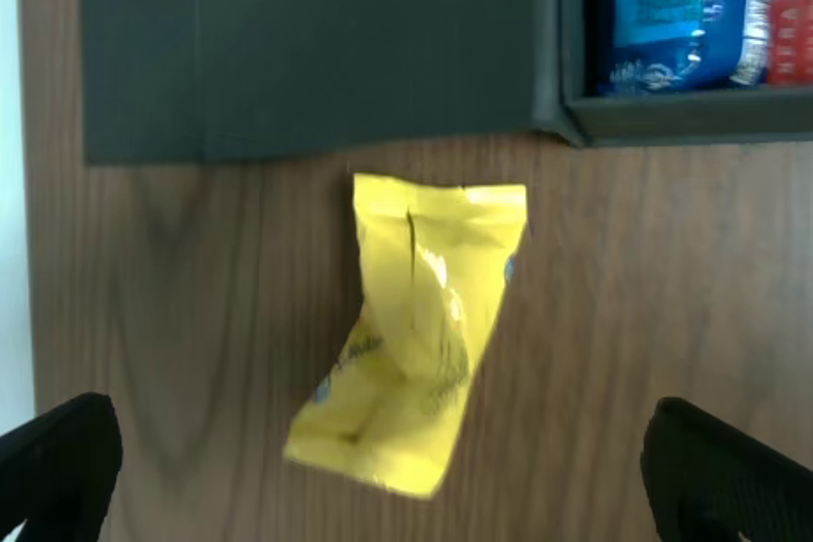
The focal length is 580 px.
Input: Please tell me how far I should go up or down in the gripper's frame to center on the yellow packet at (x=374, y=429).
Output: down: 8.5 centimeters
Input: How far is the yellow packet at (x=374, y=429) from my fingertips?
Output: 11.9 centimeters
